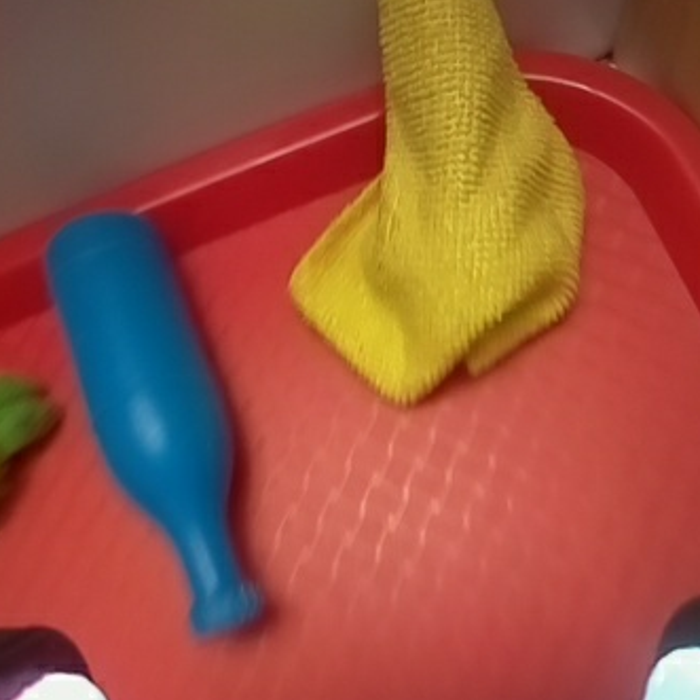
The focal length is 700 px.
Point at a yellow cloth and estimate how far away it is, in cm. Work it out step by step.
Location: (449, 263)
Endpoints: (400, 402), (505, 34)
Size in pixels = √((505 - 400)² + (402 - 34)²) = 383 px
Physical size ≈ 8.7 cm
Depth = focal length · physical size / size in pixels = 700 · 8.7 / 383 = 15.9 cm
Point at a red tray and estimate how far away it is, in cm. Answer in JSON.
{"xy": [472, 559], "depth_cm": 16.9}
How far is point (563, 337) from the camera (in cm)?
17.9
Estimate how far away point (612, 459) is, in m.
0.17
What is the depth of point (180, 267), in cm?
19.6
